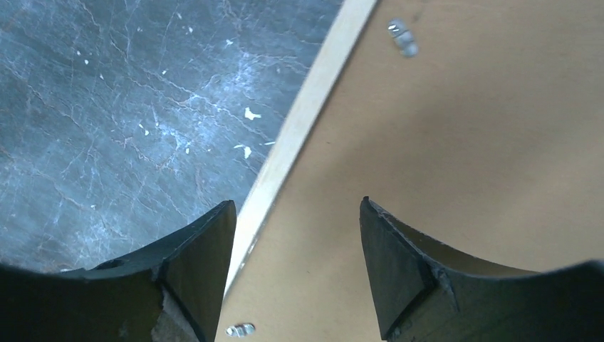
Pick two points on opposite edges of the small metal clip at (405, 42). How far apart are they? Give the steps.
True size ≈ 2.4 cm
Endpoints: (392, 19), (414, 56)
Apparent size = sqrt((414 - 392)^2 + (56 - 19)^2) = 43 px
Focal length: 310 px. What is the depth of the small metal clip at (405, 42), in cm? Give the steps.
Depth = focal length * true size / apparent size = 310 * 2.4 / 43 = 17.3 cm
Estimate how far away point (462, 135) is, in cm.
18.2
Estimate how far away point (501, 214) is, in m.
0.189
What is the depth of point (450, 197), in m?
0.190
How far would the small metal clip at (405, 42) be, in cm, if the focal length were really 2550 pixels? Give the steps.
Depth = focal length * true size / apparent size = 2550 * 2.4 / 43 = 142.3 cm
